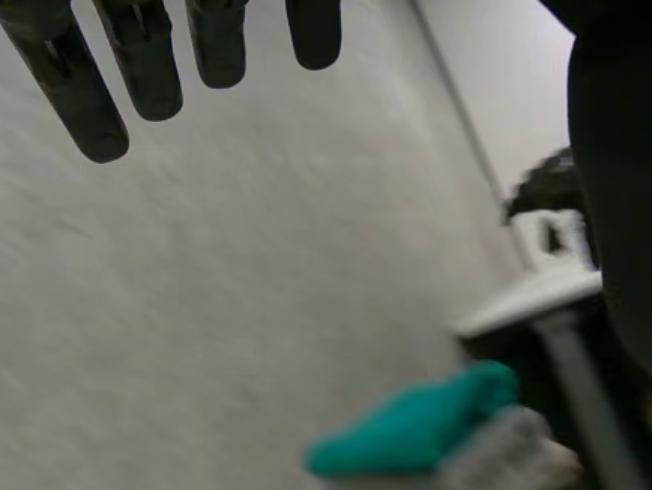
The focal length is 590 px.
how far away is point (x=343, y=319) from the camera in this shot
51.7 in.
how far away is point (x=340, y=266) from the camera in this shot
54.6 in.
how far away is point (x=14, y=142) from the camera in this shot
32.8 in.
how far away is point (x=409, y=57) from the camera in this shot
95.5 in.
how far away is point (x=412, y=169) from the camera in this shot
78.6 in.
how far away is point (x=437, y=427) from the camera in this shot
22.4 in.
